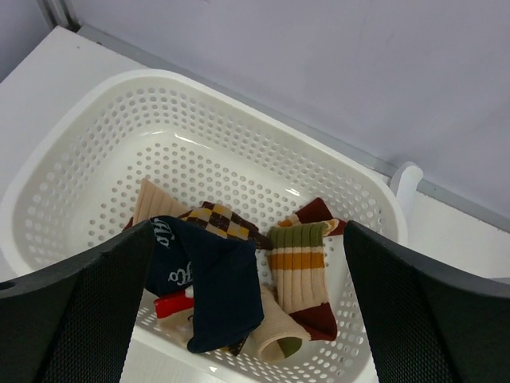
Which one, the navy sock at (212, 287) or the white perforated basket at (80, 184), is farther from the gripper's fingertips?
The white perforated basket
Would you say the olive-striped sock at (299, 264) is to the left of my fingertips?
No
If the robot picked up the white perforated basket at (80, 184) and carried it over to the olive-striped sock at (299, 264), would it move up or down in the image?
Down
